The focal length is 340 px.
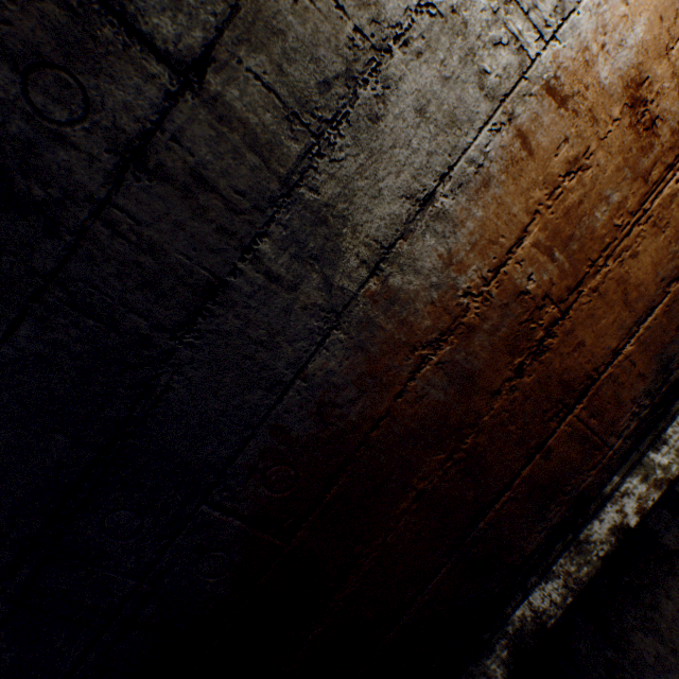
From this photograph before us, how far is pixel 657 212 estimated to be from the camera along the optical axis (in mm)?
1222

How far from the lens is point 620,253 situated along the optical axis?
4.02 ft

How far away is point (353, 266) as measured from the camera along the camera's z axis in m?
1.02

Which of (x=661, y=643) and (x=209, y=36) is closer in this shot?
(x=209, y=36)

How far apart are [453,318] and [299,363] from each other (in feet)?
1.74

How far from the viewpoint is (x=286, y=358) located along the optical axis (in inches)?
40.9

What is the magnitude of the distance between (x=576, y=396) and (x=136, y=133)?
1671 mm

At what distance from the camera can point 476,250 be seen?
1099mm

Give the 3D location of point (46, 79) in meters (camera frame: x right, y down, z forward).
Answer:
(-0.63, -0.56, 0.73)

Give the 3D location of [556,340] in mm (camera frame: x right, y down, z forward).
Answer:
(799, 2, 1250)

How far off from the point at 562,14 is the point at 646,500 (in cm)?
182

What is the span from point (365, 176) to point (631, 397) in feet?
4.60

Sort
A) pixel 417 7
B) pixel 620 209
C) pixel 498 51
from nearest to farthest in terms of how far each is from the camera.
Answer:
pixel 417 7
pixel 498 51
pixel 620 209

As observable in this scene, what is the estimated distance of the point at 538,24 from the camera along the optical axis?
3.22 ft

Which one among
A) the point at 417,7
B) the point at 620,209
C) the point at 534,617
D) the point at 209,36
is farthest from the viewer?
the point at 534,617

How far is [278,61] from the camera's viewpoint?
0.85 meters

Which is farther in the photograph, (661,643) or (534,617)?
(534,617)

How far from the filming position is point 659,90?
1.11 metres

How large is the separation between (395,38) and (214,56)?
474mm

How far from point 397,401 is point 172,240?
837mm

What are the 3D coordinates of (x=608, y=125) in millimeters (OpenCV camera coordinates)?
(873, -694, 1102)

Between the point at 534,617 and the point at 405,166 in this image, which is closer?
the point at 405,166

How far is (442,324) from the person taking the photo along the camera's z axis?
113cm
